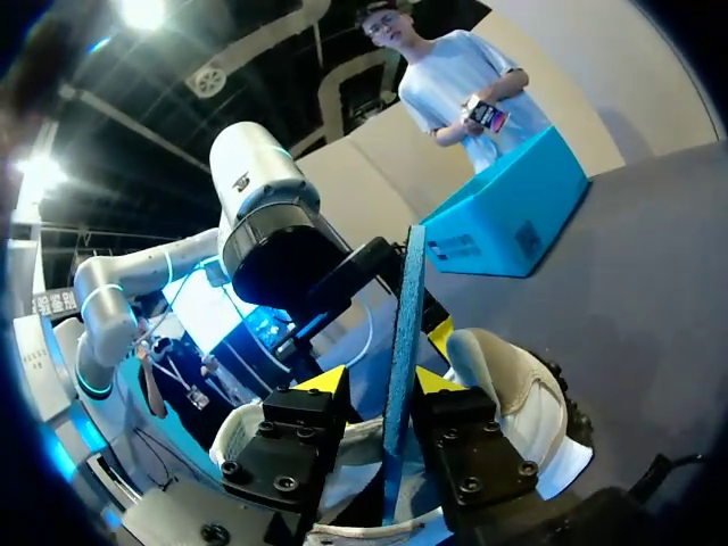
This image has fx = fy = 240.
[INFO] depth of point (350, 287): 17.3 cm
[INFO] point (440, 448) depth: 6.0 cm
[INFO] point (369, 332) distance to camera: 68.8 cm
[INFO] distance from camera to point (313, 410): 7.2 cm
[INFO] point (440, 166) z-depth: 196.3 cm
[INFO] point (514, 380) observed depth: 8.4 cm
